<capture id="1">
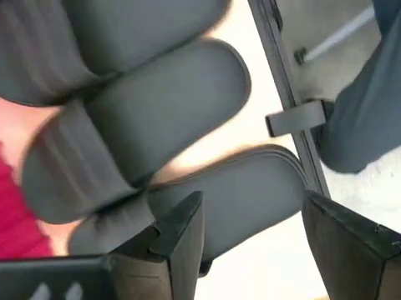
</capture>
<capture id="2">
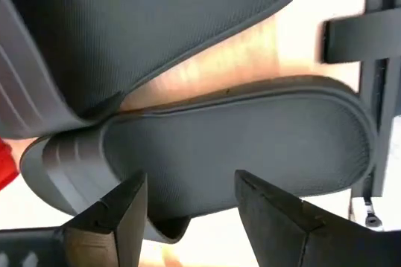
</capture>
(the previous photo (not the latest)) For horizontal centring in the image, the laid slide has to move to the right.
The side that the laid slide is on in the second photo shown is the right.
